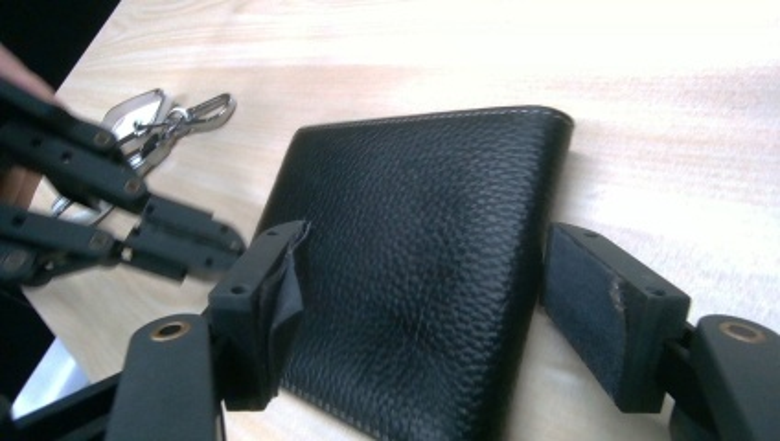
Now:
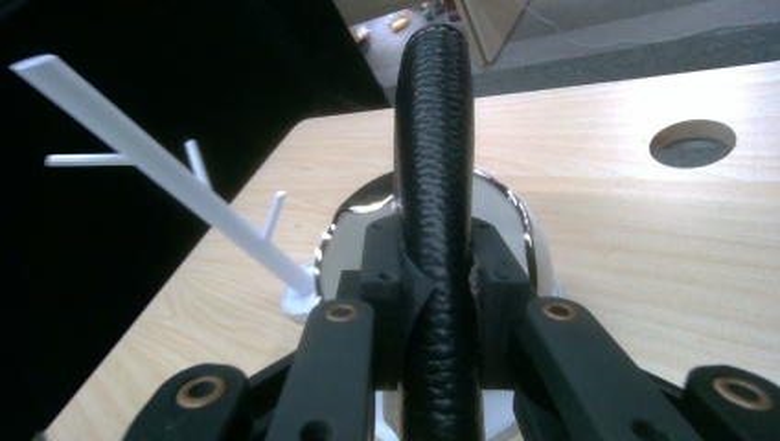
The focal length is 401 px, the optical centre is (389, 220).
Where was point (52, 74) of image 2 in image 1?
out of view
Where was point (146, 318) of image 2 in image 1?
[93, 51]
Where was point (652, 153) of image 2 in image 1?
out of view
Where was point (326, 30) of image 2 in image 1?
out of view
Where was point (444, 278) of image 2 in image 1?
moved
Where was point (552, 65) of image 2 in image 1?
out of view
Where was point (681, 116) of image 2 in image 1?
out of view
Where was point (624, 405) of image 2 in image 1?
on the gripper
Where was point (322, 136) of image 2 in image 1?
out of view
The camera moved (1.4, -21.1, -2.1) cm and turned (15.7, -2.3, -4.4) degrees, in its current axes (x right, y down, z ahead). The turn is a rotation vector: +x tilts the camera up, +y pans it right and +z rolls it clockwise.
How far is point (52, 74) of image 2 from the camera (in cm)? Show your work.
Same point in image 1: out of view, so can't triangulate
Estimated depth ≈ 21.6 cm
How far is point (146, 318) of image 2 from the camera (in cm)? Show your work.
Same point in image 1: (93, 51)
Lens distortion: small
Without the rotation = (93, 51) rotated by (-15.7, 2.3, 4.4) degrees = (147, 153)
Parallax in y = 153 − 318 = -165 px
Pixels from centre = 153 − 220 = -67 px
Depth = (focal length × move down − pixels from centre × move ahead) ÷ parallax = (401 × (-21.1) − (-67) × (-2.1)) ÷ (-165) = (-8461.1 − 140.7) ÷ (-165) = -8601.8 ÷ (-165) = 52.1 cm
